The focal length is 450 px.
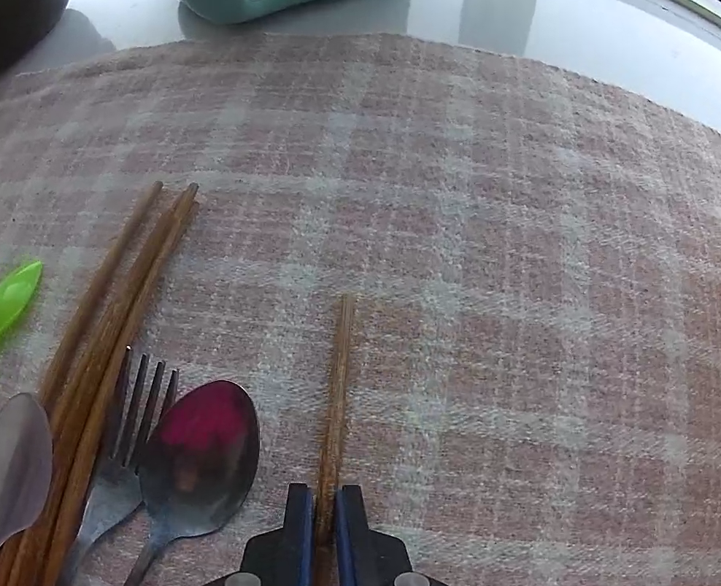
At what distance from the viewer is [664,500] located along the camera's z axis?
115 millimetres

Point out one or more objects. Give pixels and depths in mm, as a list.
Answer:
- single wooden chopstick (335, 398): 131 mm

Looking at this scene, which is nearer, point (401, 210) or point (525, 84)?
point (401, 210)

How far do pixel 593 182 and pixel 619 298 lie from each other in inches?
2.10

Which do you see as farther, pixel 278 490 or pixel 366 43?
pixel 366 43

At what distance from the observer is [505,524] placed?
0.115m

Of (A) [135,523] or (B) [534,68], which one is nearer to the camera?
(A) [135,523]

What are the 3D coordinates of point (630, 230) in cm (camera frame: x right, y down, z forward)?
(11.0, -3.0, 15.9)

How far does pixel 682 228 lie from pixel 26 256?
0.944 feet

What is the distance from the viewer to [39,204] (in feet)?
0.562

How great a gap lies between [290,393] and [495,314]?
0.070 meters

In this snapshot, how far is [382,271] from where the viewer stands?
0.150m

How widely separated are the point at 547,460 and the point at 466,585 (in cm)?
4.5

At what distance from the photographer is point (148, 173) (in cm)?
17.3

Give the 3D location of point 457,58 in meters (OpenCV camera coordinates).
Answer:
(0.050, -0.120, 0.202)

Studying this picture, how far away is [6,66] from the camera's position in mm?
248

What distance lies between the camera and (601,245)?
0.155m

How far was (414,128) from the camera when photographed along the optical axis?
17.9 cm
